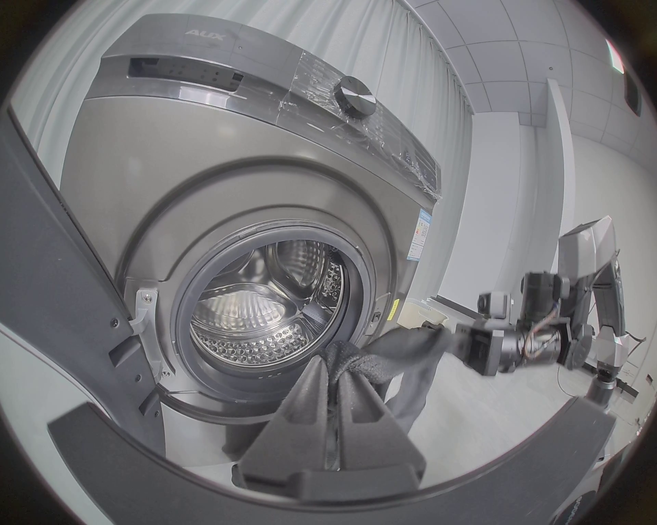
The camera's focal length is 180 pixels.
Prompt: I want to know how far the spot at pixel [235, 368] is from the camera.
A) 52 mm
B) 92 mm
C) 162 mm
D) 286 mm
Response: D

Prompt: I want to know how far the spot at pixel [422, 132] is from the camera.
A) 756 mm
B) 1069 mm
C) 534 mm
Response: B

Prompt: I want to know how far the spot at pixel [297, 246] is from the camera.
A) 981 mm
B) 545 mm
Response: B

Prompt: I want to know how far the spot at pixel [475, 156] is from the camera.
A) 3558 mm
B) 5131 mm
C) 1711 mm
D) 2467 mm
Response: C

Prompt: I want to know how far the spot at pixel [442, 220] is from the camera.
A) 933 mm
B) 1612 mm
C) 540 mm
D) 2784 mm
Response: B

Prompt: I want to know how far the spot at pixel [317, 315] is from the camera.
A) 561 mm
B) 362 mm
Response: A

